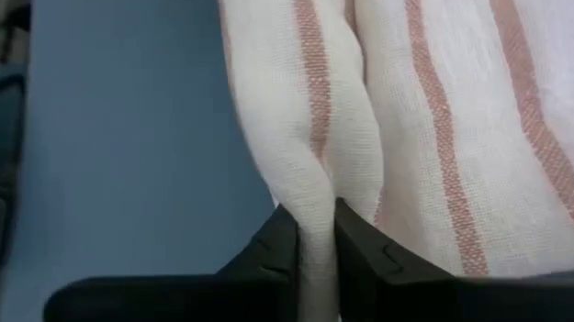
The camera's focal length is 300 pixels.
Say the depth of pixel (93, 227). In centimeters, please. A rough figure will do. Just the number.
15
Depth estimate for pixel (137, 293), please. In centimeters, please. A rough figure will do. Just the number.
3
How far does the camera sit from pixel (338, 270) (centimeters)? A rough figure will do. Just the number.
9
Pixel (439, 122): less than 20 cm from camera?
yes
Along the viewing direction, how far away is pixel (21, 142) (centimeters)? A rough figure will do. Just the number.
18
